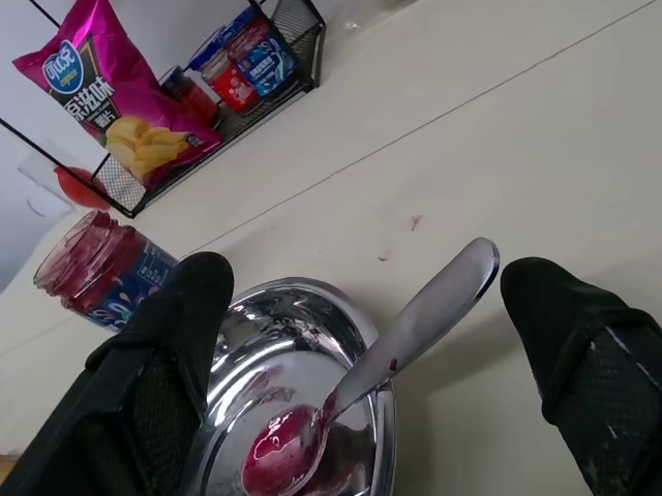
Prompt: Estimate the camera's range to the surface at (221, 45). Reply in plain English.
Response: That's 40.8 cm.

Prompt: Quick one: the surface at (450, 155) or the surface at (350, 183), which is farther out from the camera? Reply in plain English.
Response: The surface at (350, 183) is further away.

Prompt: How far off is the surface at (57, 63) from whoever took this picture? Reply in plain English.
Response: Close to 42.3 cm.

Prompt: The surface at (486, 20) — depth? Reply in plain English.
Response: That's 27.4 cm.

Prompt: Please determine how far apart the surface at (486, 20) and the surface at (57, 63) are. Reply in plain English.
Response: That's roughly 42.2 cm.

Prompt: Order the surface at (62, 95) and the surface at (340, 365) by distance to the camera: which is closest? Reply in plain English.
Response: That would be the surface at (340, 365).

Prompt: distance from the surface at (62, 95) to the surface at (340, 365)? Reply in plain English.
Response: Roughly 45.7 cm.

